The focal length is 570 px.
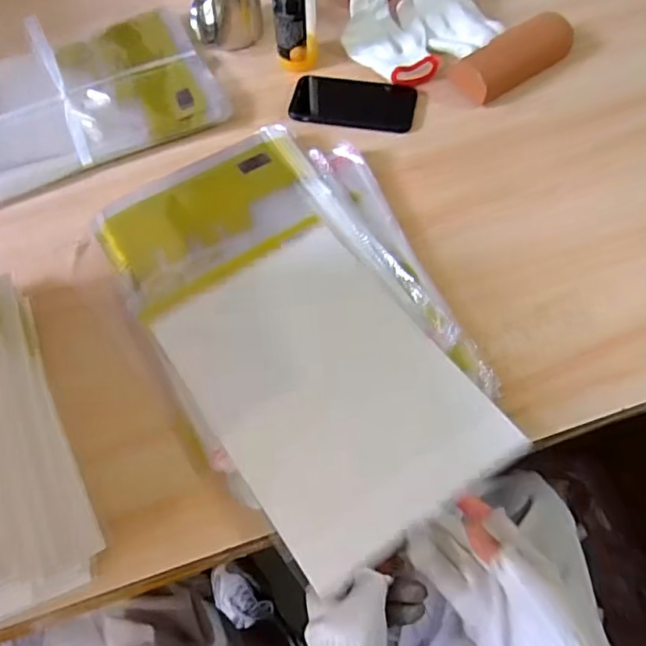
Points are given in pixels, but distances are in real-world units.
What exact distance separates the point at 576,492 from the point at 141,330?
101.8 centimetres

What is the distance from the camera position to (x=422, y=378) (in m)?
0.504

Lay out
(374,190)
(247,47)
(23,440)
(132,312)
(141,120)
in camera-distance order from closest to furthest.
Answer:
(23,440)
(132,312)
(374,190)
(141,120)
(247,47)

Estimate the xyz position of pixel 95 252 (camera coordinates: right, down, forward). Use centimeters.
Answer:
(-24.2, -7.4, 59.5)

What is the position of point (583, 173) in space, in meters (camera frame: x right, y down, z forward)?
(0.280, -0.160, 0.630)

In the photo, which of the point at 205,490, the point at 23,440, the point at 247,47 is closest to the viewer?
the point at 23,440

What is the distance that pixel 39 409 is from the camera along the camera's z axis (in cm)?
48.2

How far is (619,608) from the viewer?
3.627ft

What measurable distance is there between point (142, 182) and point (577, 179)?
478 mm

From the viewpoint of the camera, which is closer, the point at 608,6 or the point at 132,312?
the point at 132,312

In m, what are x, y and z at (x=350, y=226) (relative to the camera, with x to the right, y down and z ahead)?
(0.027, -0.099, 0.591)

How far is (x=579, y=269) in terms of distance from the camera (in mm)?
576

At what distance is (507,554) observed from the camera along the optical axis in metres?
0.390

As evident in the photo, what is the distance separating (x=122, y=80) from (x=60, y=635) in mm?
635

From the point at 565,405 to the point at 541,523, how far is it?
0.154 meters

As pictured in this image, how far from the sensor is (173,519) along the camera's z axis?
1.544ft

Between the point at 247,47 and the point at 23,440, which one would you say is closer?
the point at 23,440

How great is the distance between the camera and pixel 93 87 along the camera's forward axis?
704 mm

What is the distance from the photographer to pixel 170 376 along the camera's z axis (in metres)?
0.519

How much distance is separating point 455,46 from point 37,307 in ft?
1.908

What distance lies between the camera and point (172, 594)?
559mm

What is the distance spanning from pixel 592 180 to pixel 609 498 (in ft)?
2.728

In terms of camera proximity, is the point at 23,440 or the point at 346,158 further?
the point at 346,158
